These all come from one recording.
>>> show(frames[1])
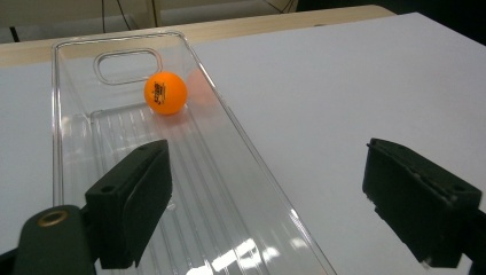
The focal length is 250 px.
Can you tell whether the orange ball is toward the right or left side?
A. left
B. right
A
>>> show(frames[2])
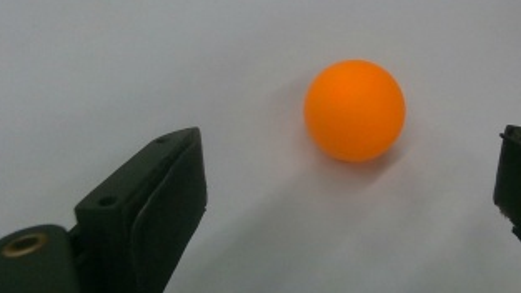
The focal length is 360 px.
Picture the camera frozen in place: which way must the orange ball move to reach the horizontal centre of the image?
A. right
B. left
B
